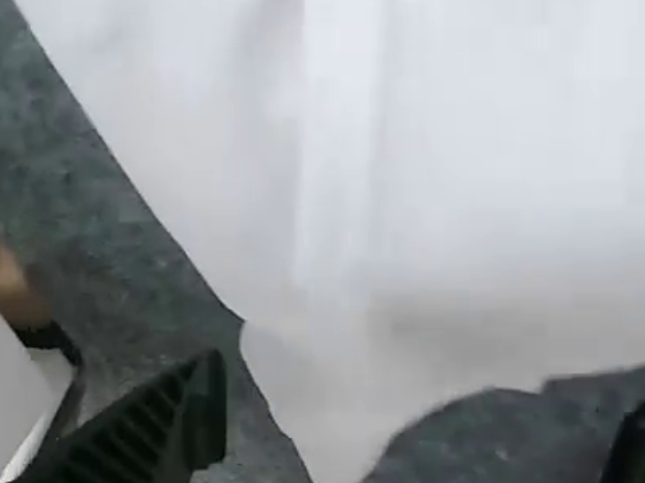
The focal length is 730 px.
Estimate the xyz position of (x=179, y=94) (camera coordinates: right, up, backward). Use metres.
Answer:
(-0.034, 0.035, -0.171)

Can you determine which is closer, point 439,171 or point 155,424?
point 155,424

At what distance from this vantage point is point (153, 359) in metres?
0.216

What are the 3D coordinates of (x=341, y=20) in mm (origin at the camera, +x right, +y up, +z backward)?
(4, 47, -156)

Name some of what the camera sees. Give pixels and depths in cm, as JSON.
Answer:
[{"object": "white shirt", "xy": [457, 113], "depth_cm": 16.3}]

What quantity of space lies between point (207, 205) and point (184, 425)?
0.082 m

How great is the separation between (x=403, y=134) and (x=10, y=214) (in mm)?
111

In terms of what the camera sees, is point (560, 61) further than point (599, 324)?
No

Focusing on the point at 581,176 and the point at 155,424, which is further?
the point at 581,176

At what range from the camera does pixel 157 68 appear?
16.9cm

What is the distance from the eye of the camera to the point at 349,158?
0.566ft

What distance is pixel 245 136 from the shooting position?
17.4 cm

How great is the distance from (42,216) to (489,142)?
4.70 inches

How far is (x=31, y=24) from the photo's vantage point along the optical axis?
0.556 ft

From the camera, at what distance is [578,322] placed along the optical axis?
184mm

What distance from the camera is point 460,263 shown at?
182mm

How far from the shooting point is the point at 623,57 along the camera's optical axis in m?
0.151
